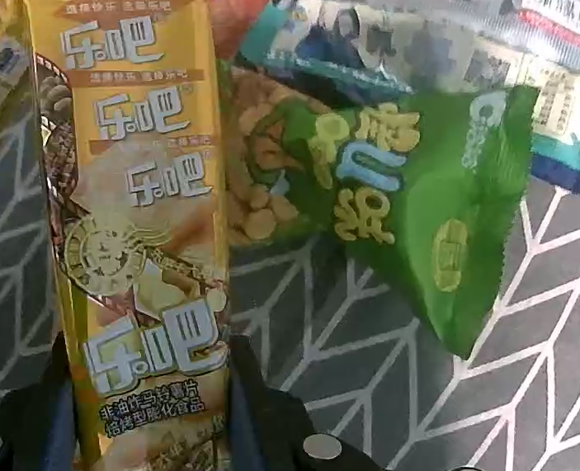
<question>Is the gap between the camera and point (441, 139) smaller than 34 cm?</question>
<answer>Yes.</answer>
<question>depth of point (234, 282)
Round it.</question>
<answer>Around 21 cm.</answer>
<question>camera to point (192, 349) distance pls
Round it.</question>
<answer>Around 10 cm.</answer>
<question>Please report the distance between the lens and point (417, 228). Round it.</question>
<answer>Around 14 cm.</answer>
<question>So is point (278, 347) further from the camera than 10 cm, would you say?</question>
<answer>Yes.</answer>
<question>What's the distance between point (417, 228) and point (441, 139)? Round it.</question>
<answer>Around 3 cm.</answer>
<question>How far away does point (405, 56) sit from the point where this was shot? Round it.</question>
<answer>Around 18 cm.</answer>
